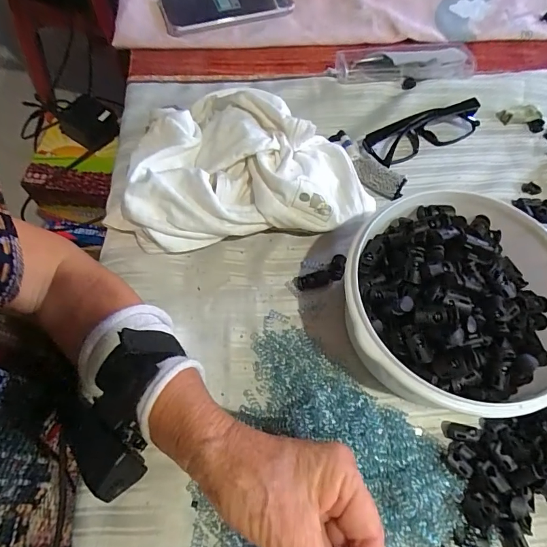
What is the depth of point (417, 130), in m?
0.40
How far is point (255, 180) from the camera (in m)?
0.34
